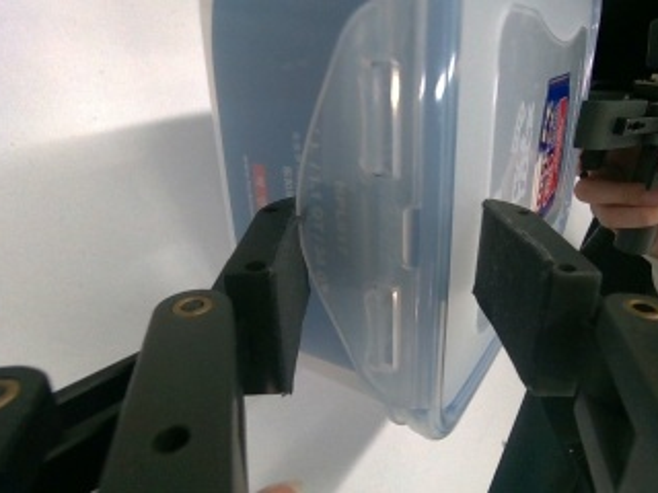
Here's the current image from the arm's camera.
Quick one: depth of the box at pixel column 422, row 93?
Estimated at 0.082 metres.
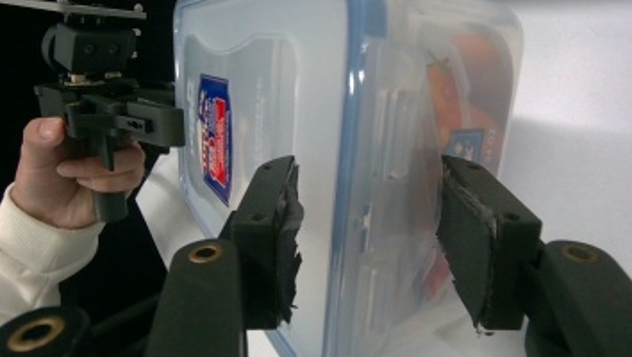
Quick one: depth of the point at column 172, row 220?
Estimated at 0.389 metres.
